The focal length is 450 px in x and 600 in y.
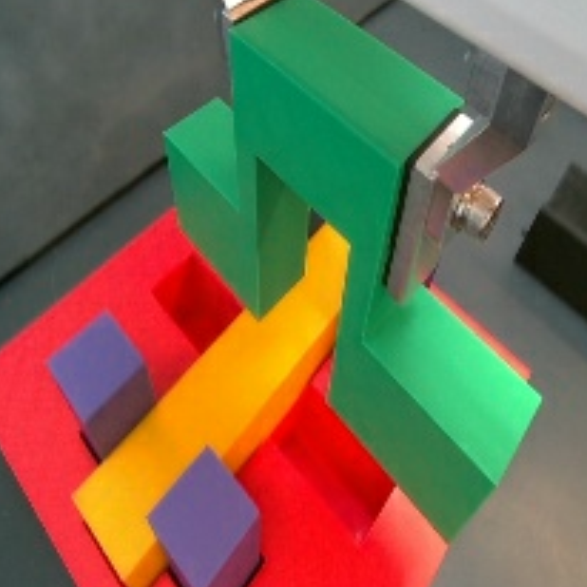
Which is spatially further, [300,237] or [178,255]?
[178,255]

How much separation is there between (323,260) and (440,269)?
153mm

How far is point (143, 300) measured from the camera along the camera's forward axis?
0.898 ft

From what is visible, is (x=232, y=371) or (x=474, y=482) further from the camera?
(x=232, y=371)

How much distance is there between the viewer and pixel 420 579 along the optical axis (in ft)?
0.693

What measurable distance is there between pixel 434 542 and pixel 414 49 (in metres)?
0.449

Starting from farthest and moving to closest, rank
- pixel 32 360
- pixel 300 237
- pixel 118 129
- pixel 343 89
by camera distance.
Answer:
pixel 118 129
pixel 32 360
pixel 300 237
pixel 343 89

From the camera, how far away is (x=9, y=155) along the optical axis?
332 mm

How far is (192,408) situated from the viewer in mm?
214

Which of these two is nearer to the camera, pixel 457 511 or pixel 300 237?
pixel 457 511

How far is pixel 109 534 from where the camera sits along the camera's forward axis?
186 millimetres

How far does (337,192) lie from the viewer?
0.408ft

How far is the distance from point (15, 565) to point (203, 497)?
0.156m

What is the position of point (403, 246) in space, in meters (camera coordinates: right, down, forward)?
(0.029, -0.009, 0.119)

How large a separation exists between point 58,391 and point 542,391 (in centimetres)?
32.0

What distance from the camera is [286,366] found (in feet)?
0.746

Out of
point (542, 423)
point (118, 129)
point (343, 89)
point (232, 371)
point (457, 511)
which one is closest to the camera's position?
point (343, 89)

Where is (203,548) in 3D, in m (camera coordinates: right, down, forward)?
(-0.032, 0.069, 0.162)

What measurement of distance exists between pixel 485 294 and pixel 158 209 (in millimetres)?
280

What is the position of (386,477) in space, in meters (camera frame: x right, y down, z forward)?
(0.051, 0.075, 0.244)

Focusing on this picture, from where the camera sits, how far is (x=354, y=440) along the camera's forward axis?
0.249 metres

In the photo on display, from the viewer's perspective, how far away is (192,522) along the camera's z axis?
16.6 cm

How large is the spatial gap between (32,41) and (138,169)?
10.3 centimetres
